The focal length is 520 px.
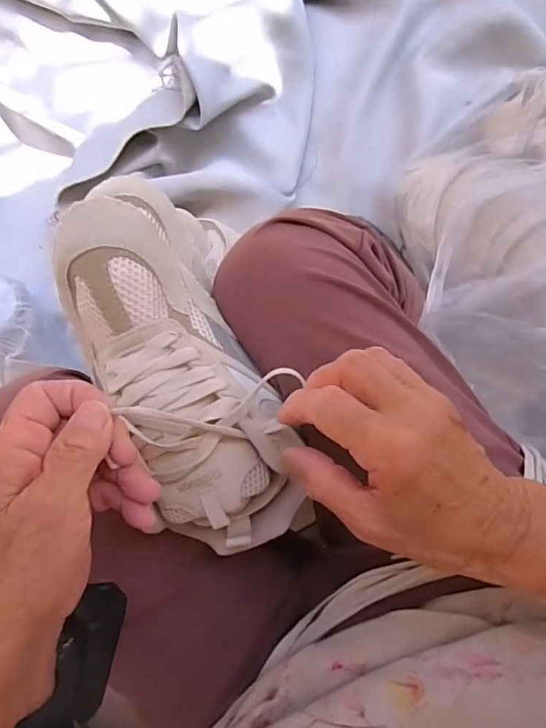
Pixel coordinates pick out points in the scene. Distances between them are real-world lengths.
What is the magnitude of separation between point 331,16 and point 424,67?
6.21 inches

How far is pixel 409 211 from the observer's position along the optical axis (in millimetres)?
654

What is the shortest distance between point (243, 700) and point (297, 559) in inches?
4.67

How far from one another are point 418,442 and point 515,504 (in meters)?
0.06

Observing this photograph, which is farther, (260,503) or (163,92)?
(163,92)

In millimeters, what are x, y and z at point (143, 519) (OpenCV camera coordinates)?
(-66, 79, 263)

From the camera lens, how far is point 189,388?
0.30 meters

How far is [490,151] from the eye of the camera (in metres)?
0.65

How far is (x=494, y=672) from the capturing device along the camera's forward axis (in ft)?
0.91

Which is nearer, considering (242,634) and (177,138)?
(242,634)

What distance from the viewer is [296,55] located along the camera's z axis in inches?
29.97

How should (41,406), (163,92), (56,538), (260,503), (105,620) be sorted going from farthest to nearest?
(163,92) → (260,503) → (105,620) → (41,406) → (56,538)

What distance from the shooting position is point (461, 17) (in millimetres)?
732

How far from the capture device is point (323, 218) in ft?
1.17

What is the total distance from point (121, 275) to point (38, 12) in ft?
2.51

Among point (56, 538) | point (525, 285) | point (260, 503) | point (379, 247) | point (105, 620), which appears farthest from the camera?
point (525, 285)

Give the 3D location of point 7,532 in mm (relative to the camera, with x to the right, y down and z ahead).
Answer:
(-105, 67, 205)

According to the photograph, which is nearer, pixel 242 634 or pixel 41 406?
pixel 41 406

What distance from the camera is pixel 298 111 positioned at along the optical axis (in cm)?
78.4

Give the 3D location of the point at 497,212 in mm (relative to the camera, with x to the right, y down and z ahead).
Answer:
(248, -167, 574)

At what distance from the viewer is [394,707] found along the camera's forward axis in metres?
0.28

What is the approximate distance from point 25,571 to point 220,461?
4.59 inches

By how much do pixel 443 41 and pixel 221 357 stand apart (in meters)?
0.68
